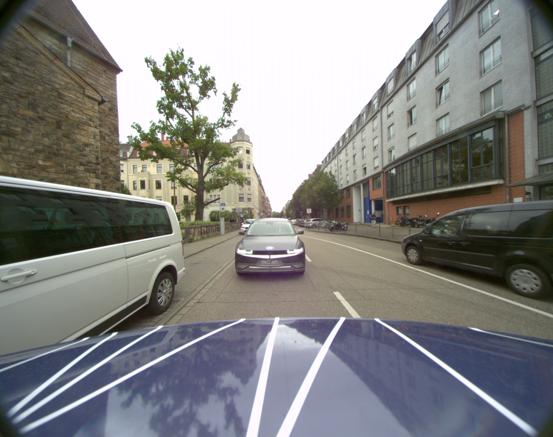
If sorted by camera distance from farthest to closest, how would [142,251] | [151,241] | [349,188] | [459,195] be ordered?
[349,188] > [459,195] > [151,241] > [142,251]

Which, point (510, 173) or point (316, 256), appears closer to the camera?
point (316, 256)

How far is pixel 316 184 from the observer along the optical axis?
38998 millimetres

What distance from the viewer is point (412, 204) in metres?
20.3

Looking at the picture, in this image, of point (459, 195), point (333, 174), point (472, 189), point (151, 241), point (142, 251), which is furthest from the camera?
point (333, 174)

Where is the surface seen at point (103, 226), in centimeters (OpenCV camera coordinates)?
(-210, 7, 235)

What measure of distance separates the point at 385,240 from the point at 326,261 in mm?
7930

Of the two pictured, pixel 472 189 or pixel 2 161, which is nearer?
pixel 2 161

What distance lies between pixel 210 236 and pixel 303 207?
45784 mm

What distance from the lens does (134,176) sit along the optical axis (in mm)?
42919

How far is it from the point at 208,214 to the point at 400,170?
36.3 meters

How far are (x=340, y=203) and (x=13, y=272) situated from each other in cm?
3782

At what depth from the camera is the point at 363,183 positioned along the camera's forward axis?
32.9 metres

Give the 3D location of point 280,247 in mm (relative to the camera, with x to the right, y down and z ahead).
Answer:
(82, 717, 5138)

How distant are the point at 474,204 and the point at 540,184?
4.72 metres

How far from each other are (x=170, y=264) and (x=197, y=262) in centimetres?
458

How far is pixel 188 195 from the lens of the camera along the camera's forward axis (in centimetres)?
4246

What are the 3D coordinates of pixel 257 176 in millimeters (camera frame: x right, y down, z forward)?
(-6404, -13918, 61983)

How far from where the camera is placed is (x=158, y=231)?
336cm

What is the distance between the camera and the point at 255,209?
52.7 m

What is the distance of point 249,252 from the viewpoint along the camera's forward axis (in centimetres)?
492

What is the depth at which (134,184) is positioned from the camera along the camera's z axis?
142 feet

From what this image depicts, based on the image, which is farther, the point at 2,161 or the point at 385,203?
the point at 385,203
